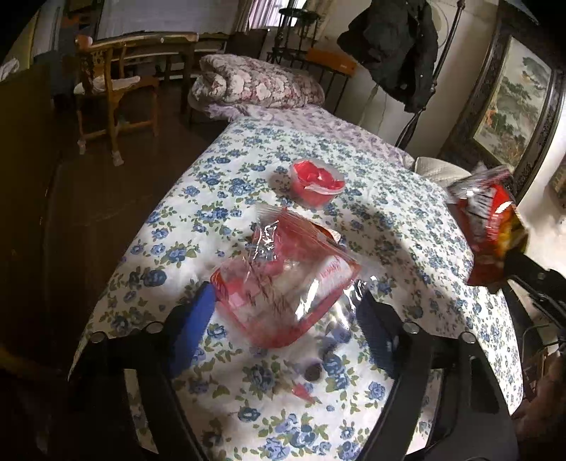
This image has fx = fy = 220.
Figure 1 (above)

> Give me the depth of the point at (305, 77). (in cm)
Around 125.5 cm.
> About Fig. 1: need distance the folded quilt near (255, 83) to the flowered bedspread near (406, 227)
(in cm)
Around 107.9 cm.
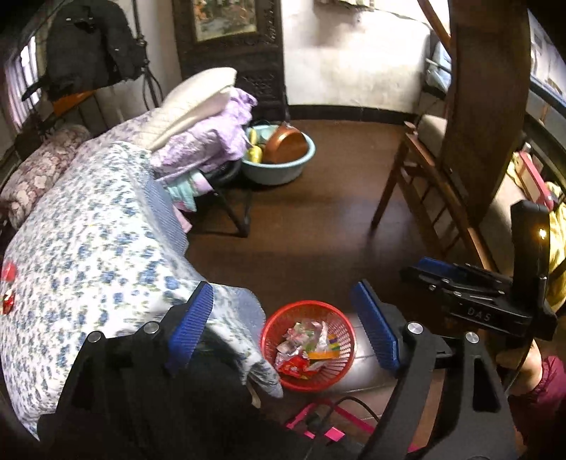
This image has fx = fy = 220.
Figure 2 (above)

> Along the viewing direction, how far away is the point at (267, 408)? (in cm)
Around 44.8 cm.
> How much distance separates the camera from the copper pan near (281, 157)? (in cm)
Around 88.6 cm.
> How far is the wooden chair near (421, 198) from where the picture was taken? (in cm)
Around 48.7 cm.
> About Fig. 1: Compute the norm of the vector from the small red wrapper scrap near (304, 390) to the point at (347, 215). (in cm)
Around 17.0 cm.
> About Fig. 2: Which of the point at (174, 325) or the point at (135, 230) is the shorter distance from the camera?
The point at (174, 325).
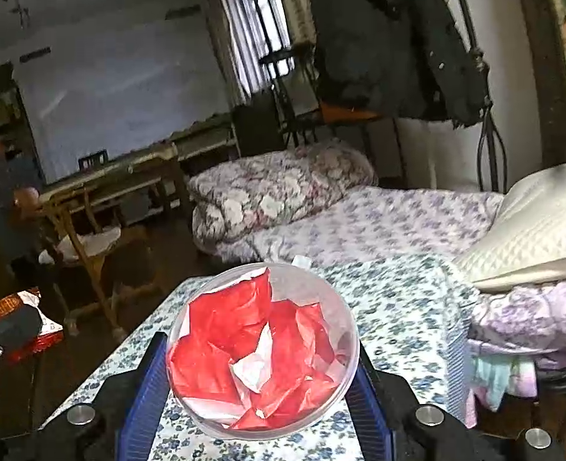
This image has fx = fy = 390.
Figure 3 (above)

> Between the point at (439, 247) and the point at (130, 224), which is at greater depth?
The point at (130, 224).
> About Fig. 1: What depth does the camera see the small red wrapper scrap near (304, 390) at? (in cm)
Around 9.9 cm.
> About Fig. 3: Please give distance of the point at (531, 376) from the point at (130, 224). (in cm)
Around 344.6 cm.
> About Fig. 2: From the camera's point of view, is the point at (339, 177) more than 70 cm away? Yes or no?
Yes.
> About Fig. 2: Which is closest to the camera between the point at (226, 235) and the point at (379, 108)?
The point at (226, 235).
